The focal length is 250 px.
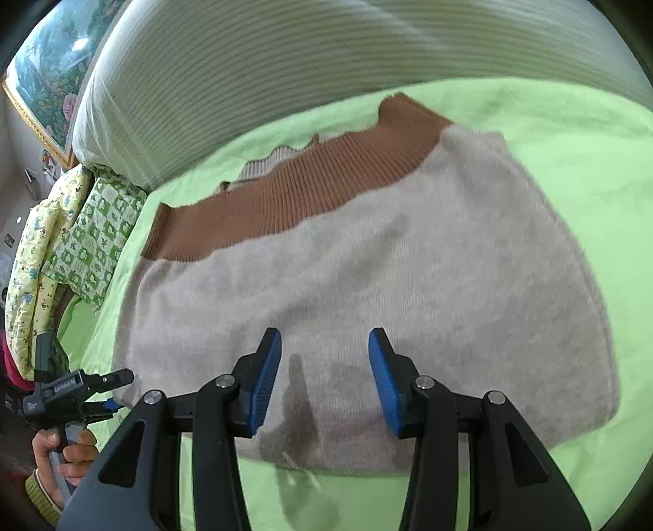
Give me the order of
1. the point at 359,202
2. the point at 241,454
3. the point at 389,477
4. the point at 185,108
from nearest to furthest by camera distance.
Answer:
1. the point at 389,477
2. the point at 241,454
3. the point at 359,202
4. the point at 185,108

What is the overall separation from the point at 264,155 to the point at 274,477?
347 mm

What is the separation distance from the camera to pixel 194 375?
16.8 cm

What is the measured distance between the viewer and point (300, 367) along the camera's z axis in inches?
5.80

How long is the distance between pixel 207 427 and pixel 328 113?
31.3cm

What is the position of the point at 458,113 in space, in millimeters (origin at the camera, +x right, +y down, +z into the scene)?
(144, -172, 205)

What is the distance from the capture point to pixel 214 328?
18.4cm

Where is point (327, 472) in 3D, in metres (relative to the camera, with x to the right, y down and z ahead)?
(0.002, 0.120, 0.117)

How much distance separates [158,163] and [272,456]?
0.52m

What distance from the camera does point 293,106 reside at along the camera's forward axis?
0.28 m

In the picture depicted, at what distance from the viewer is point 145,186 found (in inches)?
17.84

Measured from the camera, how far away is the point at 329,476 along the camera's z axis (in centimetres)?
11.6

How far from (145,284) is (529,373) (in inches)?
14.76

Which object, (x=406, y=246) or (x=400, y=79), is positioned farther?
(x=400, y=79)

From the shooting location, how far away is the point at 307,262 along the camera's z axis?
0.19 m

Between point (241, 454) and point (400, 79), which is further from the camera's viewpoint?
point (400, 79)

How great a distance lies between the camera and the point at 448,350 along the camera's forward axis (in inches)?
4.88

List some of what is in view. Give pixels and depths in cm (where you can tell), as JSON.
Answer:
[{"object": "flower painting", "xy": [54, 69]}, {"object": "yellow patterned blanket", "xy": [36, 262]}, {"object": "small grey sweater", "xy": [367, 294], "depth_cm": 15.8}, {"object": "green patterned pillow", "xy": [98, 237]}, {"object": "brown ribbed band", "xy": [302, 192]}, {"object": "green sheet", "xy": [571, 122]}]
